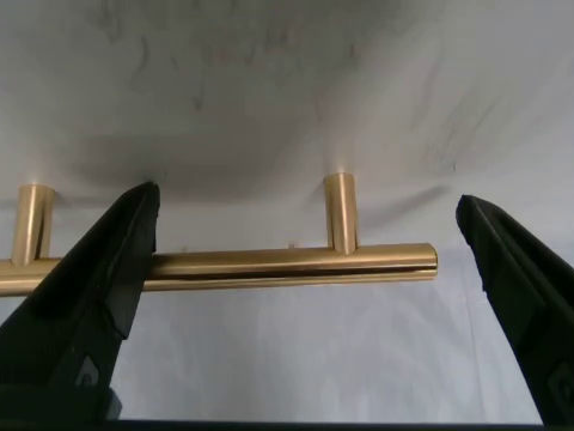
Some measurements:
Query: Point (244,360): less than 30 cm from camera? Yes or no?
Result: no
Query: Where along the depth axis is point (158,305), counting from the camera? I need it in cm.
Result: 50.5 cm
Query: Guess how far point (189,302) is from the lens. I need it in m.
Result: 0.508 m
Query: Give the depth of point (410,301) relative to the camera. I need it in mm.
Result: 516 mm
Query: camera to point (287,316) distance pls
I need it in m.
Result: 0.508 m
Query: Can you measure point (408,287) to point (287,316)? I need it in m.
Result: 0.164 m
